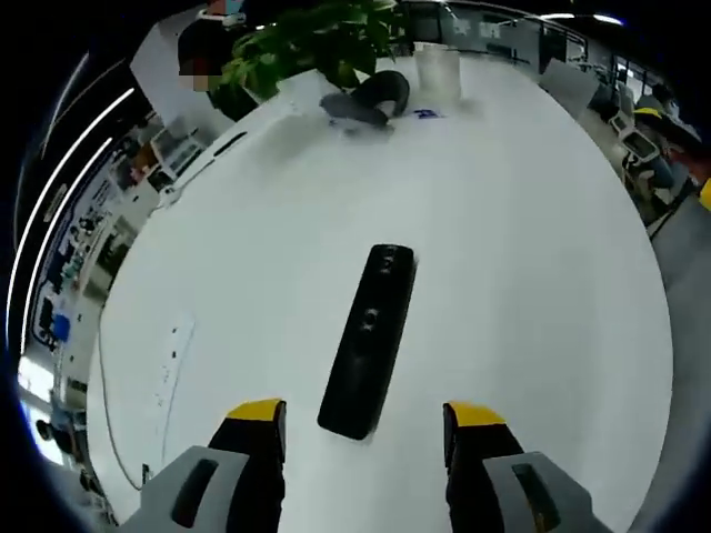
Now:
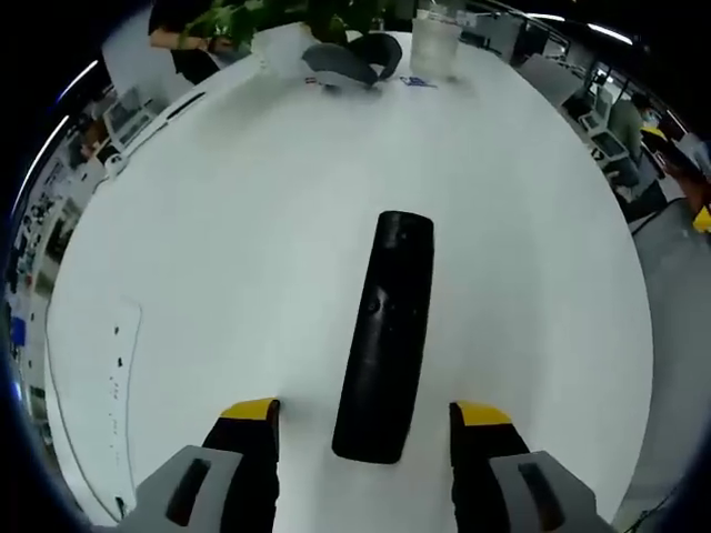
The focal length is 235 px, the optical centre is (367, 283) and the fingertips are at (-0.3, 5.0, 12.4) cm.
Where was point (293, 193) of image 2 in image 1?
[316, 225]
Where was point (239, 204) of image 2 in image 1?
[274, 233]
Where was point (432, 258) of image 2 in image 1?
[413, 279]
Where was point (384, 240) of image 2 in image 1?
[380, 267]
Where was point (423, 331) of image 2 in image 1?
[397, 340]
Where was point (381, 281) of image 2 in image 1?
[375, 300]
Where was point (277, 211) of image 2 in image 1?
[303, 240]
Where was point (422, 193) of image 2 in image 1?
[421, 221]
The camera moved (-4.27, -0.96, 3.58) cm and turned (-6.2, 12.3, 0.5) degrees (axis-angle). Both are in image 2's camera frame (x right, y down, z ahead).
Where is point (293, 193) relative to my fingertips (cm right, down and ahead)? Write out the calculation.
In image 1: (316, 225)
Lens distortion: too large to triangulate
Depth by eye ≈ 18.5 cm
Right of the camera ≈ -6.4 cm
Down from the camera ≈ -7.8 cm
Offset = (right, down, depth) - fingertips = (-6.4, -7.8, 18.5) - (-0.3, 5.0, 12.4) = (-6.1, -12.8, 6.1) cm
Would closing now pinch that exact spot? no
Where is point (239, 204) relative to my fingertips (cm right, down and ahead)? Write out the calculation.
In image 1: (274, 233)
Lens distortion: too large to triangulate
Depth by eye ≈ 18.3 cm
Right of the camera ≈ -11.7 cm
Down from the camera ≈ -7.2 cm
Offset = (right, down, depth) - fingertips = (-11.7, -7.2, 18.3) - (-0.3, 5.0, 12.4) = (-11.4, -12.2, 5.9) cm
Would closing now pinch that exact spot? no
